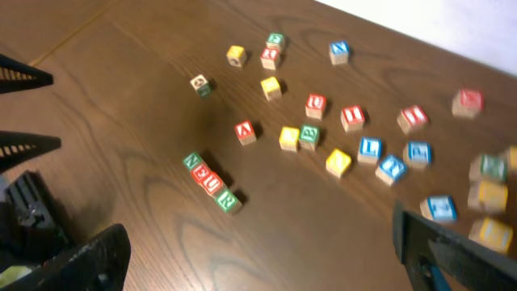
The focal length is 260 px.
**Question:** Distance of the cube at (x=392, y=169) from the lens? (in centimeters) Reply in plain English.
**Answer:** The cube at (x=392, y=169) appears at a camera distance of 38.9 cm.

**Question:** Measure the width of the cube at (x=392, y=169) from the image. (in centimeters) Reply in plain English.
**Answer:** Width-wise, the cube at (x=392, y=169) comes in at 3.9 cm.

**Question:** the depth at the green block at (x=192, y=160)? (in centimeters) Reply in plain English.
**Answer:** The green block at (x=192, y=160) appears at a camera distance of 47.3 cm.

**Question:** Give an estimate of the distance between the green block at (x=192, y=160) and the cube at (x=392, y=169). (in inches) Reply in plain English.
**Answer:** A string stretched from the green block at (x=192, y=160) to the cube at (x=392, y=169) would measure 12.9 in.

